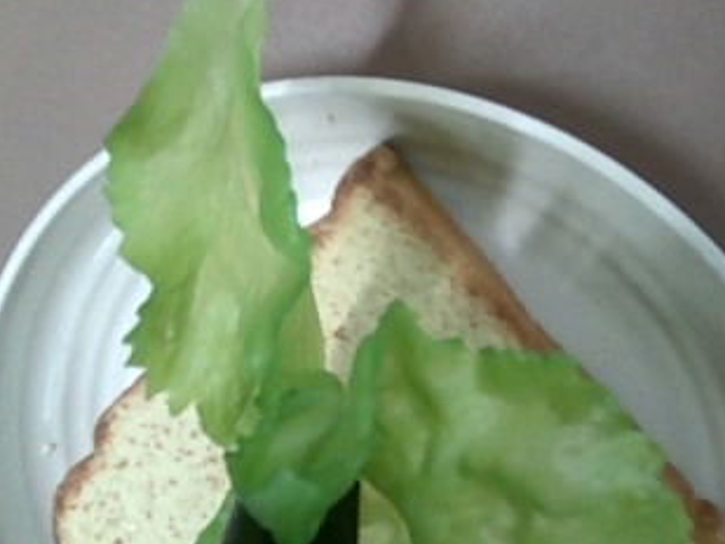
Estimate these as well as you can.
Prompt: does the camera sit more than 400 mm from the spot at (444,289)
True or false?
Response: False

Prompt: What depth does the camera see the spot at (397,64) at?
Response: Roughly 204 mm

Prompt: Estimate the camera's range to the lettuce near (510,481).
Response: Roughly 149 mm

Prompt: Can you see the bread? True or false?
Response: True

